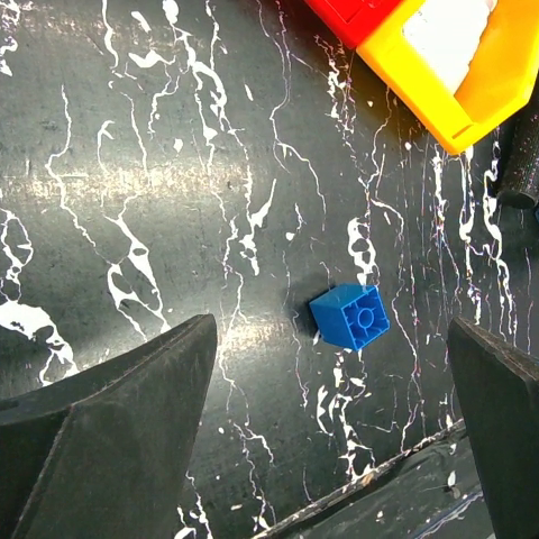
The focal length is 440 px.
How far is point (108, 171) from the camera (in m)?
0.23
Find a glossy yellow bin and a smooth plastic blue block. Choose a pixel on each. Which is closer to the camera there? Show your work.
Glossy yellow bin: at (513, 62), depth ≈ 34.4 cm
Smooth plastic blue block: at (350, 318), depth ≈ 28.9 cm
Compare the depths: 28.9 < 34.4
Closer: smooth plastic blue block
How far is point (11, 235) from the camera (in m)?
0.21
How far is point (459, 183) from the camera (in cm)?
40.5
